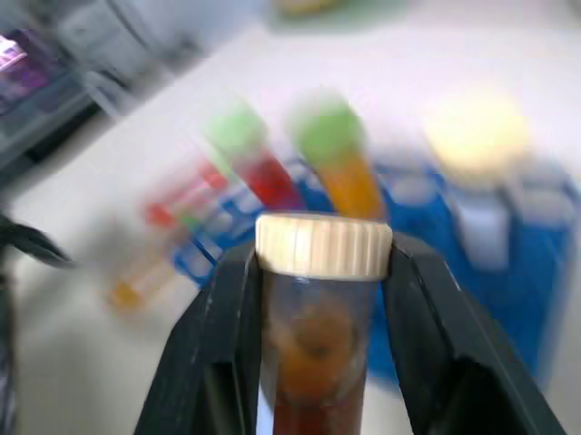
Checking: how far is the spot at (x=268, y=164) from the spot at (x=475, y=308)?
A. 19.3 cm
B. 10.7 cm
A
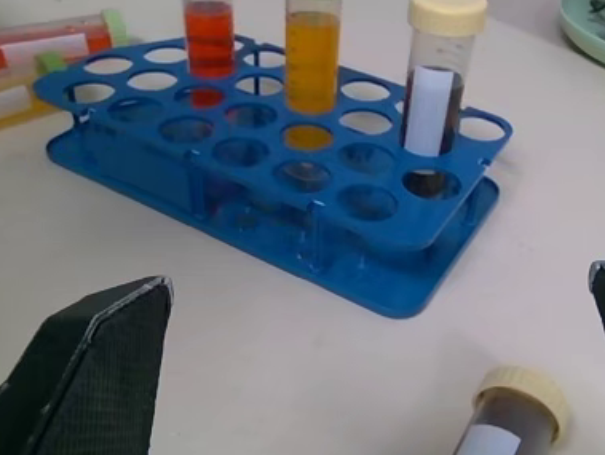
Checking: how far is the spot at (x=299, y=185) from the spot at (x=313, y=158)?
1.7 cm.
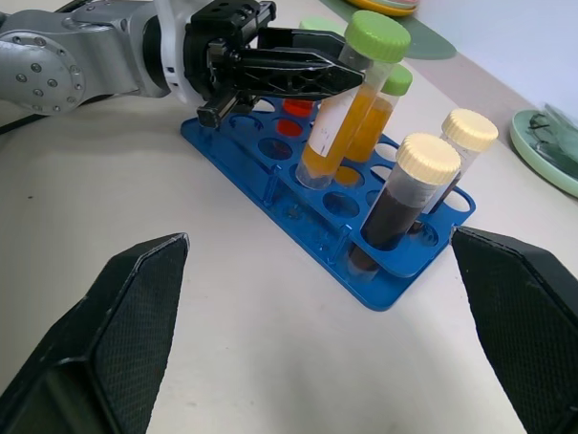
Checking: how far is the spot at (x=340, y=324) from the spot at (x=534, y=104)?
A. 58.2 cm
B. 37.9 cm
A
